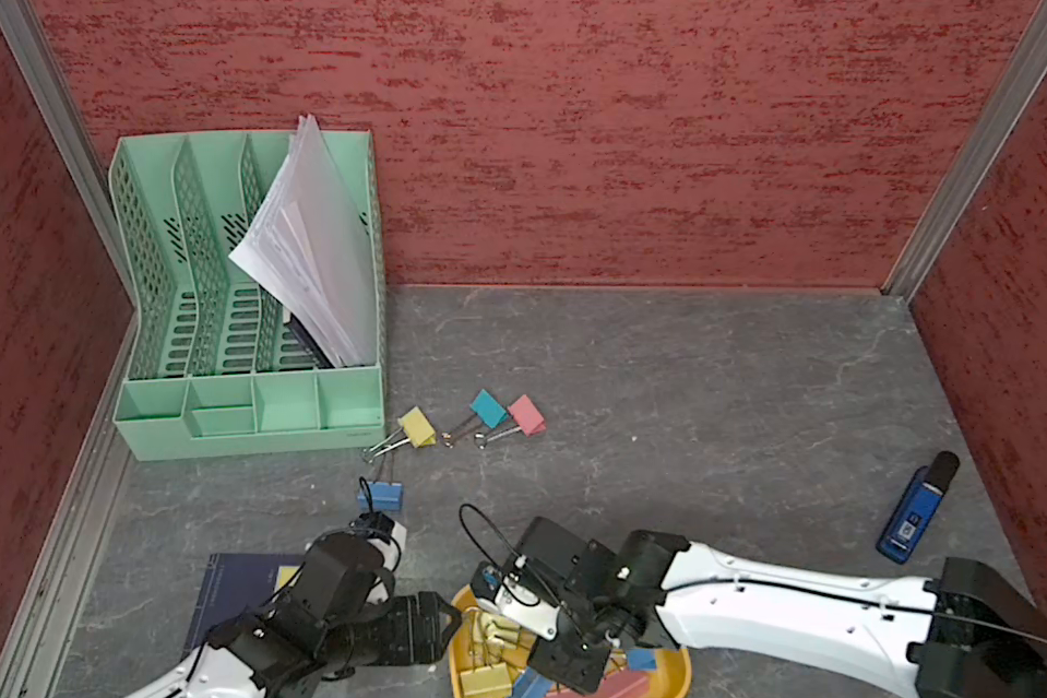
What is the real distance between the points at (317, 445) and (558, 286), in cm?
46.8
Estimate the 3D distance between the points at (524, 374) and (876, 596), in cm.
68.4
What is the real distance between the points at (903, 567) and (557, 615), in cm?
47.4
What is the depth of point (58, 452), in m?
1.039
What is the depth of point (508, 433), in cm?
105.7
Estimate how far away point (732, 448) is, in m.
1.052
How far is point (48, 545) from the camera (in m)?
1.016
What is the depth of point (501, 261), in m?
1.235
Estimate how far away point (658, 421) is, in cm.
108.3
